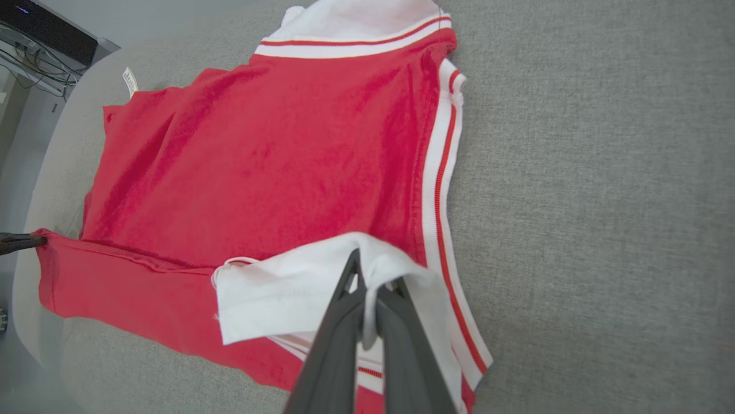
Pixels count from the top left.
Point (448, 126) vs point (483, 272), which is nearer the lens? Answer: Point (483, 272)
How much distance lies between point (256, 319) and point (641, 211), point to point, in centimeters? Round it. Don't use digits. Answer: Eighteen centimetres
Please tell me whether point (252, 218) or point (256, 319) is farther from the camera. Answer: Point (252, 218)
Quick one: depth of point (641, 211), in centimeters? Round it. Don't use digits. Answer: Twelve centimetres
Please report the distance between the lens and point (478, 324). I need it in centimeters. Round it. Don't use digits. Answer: Thirteen centimetres
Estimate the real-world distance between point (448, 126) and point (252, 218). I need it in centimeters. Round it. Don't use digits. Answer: Fourteen centimetres
